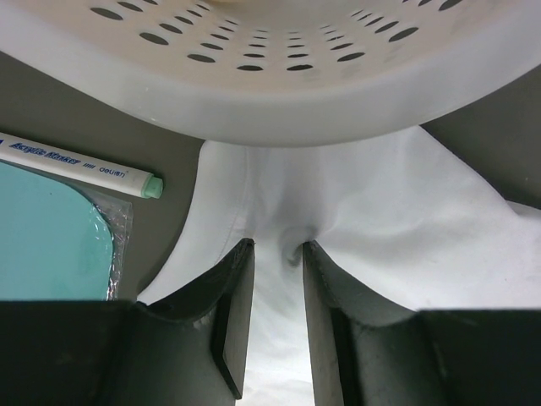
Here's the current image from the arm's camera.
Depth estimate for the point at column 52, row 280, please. Maybe 0.20 metres.
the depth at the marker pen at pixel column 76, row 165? About 0.16 metres.
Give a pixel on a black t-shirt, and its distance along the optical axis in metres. No black t-shirt in view, so I can't say.
